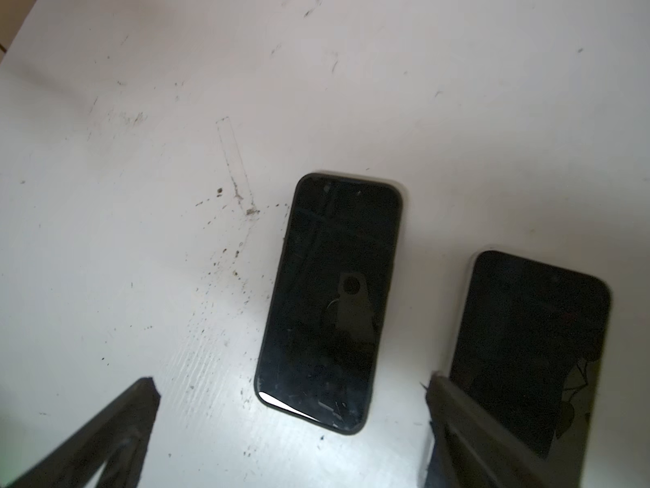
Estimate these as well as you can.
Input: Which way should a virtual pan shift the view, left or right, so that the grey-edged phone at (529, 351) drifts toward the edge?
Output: left
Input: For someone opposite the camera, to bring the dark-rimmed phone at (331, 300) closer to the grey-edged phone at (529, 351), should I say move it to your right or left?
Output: left
